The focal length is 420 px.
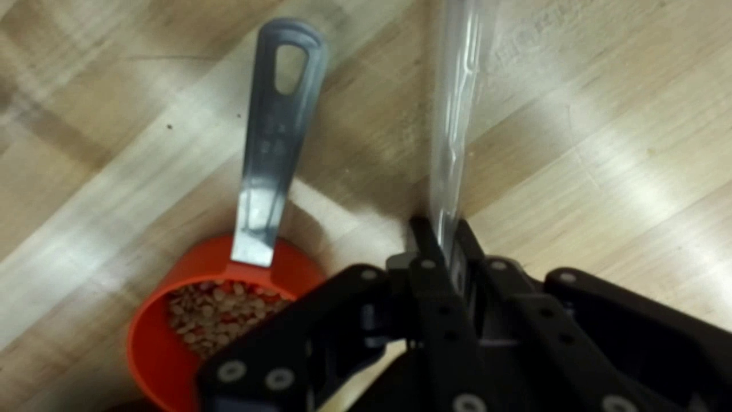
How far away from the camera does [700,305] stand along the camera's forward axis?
196 mm

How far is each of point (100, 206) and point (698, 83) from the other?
0.23 m

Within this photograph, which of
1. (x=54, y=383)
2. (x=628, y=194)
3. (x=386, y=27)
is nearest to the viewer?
(x=386, y=27)

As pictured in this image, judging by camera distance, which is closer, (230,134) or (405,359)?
(405,359)

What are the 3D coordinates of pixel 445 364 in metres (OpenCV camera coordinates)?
(0.015, 0.030, 0.079)

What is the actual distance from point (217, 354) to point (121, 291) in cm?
11.9

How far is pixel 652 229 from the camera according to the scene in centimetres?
17.8

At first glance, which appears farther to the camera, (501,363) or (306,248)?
(306,248)

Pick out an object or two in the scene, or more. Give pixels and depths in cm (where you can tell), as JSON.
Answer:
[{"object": "clear straw", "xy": [454, 115]}, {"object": "red cup", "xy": [150, 337], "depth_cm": 16.1}]

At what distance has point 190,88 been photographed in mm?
148

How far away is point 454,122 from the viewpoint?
0.15 metres

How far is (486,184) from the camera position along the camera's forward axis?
166mm

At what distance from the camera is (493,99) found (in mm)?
153

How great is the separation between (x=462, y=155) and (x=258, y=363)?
0.11 m

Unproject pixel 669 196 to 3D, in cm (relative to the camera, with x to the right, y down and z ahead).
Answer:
(12.4, -0.4, 17.1)

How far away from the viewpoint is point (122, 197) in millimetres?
163

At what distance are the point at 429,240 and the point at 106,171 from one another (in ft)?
0.41

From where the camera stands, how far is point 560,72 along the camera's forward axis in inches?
5.90
